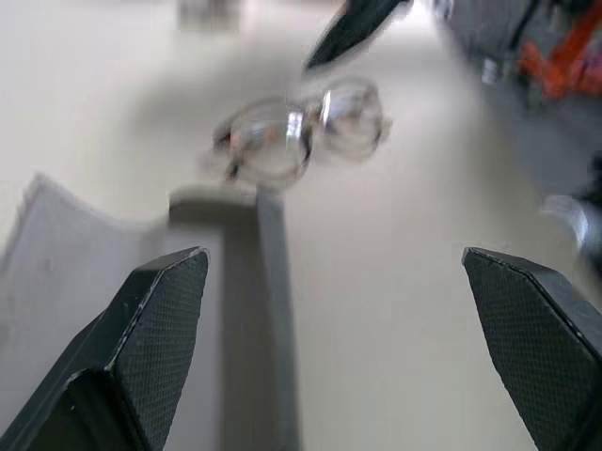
Estimate how far from the lens the spot at [509, 387] is.
[A] 0.444 meters
[B] 0.141 meters
[C] 0.250 meters
[D] 0.079 meters
=> [D]
Estimate how far from the lens the spot at [37, 293] is.
[A] 0.169 meters
[B] 0.082 meters
=> [A]
Estimate how far from the lens the spot at [162, 299] is.
[A] 0.072 meters
[B] 0.150 meters
=> [A]
Estimate how far from the lens the spot at [217, 205] is.
[A] 0.463 meters
[B] 0.213 meters
[C] 0.098 meters
=> [B]
Estimate how far from the lens the spot at [296, 169] is.
[A] 0.477 meters
[B] 0.239 meters
=> [B]
Estimate how far from the lens the spot at [348, 150] is.
[A] 0.154 meters
[B] 0.423 meters
[C] 0.093 meters
[D] 0.255 meters
=> [D]
please estimate depth for the spot at [9, 276]
[A] 0.095 meters
[B] 0.172 meters
[C] 0.029 meters
[D] 0.053 meters
=> [B]
